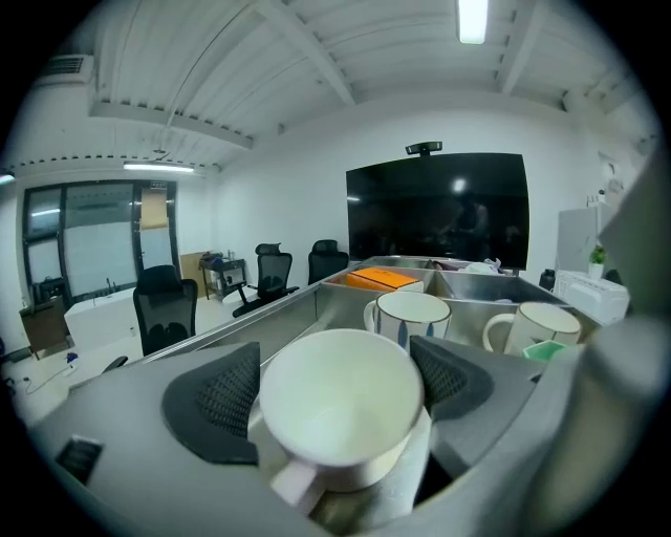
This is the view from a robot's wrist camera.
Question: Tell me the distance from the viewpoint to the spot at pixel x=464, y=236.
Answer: ~2.6 feet

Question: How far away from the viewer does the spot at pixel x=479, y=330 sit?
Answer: ~0.6 feet

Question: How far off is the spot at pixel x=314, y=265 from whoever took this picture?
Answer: ~5.9 feet

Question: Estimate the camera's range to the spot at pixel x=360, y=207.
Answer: ~3.7 feet

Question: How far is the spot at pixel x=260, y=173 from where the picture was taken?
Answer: ~7.0 feet

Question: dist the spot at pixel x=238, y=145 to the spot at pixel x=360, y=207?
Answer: ~8.1 feet

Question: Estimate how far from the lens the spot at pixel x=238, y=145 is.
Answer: ~6.3 feet

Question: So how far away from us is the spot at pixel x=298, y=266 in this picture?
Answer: ~6.9 feet

